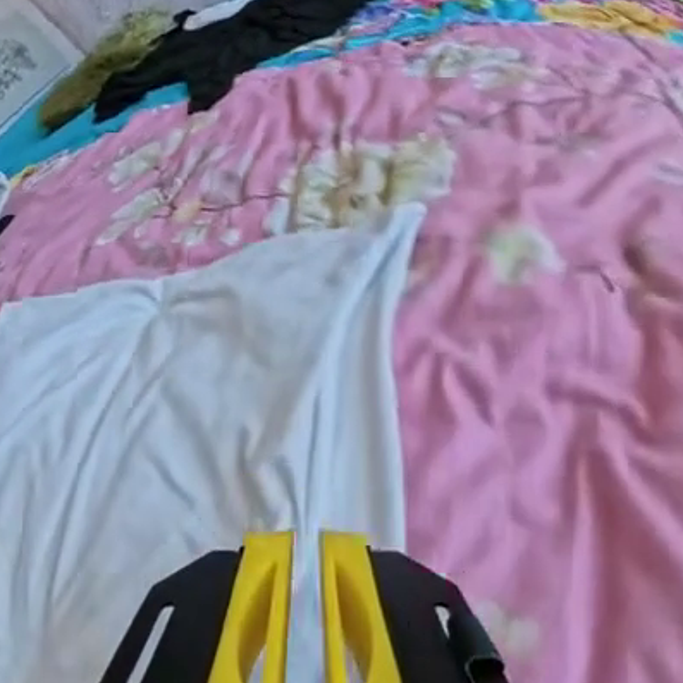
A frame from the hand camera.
[INFO] farther item, the point at <646, 157> vs the point at <363, 472>: The point at <646, 157>
[INFO] the point at <16, 413> z distance from camera: 355 mm
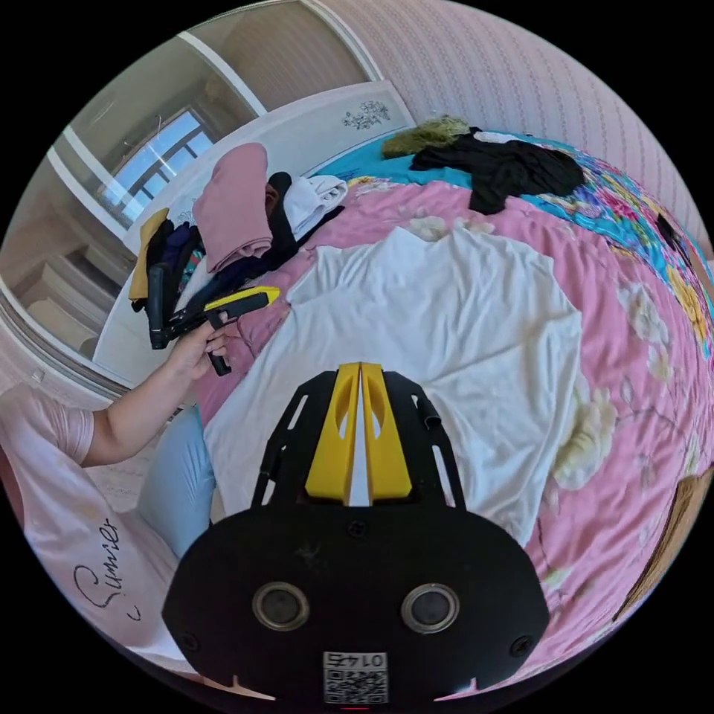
[INFO] farther item, the point at <449, 204> vs the point at <462, 253>: The point at <449, 204>
[INFO] the point at <308, 243> z distance from camera: 466 mm
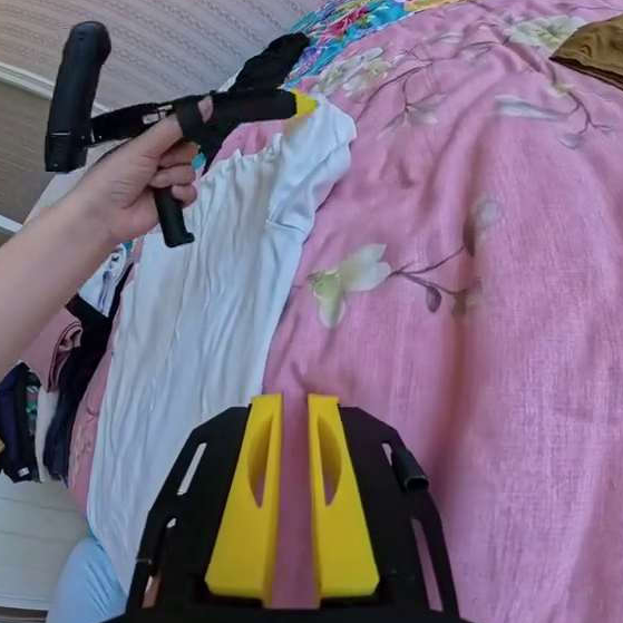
[INFO] farther item, the point at <524, 195> vs the point at <146, 350>: The point at <146, 350>
[INFO] the point at <343, 281> z distance from camera: 192 mm
